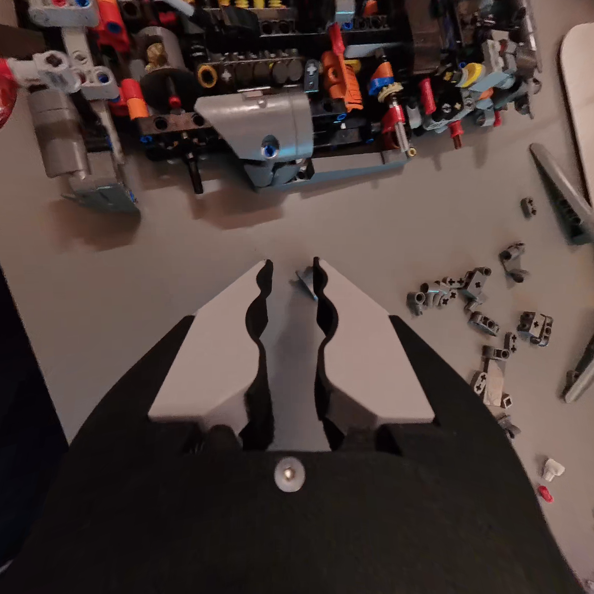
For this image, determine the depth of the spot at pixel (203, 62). It's roughly 12.1 centimeters from the lens.
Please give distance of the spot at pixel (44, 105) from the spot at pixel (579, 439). Estimated: 39.0 centimeters.
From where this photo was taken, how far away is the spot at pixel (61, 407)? Depth: 13.2 centimeters.
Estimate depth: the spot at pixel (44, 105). Maybe 9.7 centimeters.
